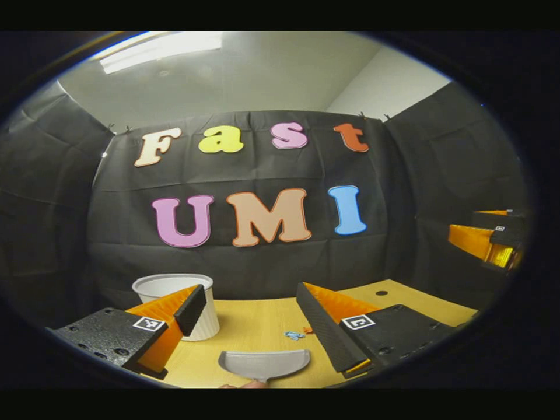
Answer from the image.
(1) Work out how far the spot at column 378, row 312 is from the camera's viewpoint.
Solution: Its depth is about 0.076 metres.
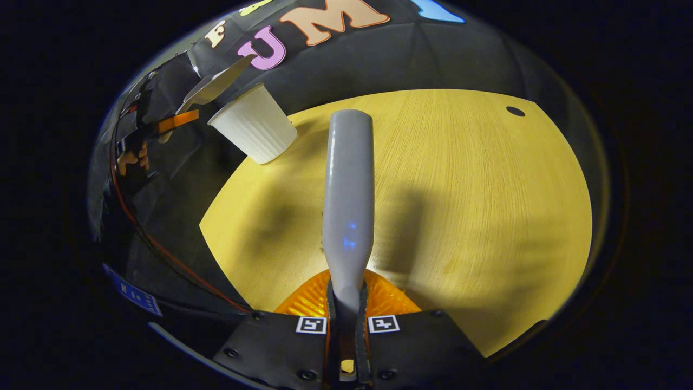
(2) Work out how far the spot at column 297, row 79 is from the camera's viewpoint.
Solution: Its depth is about 0.379 metres.
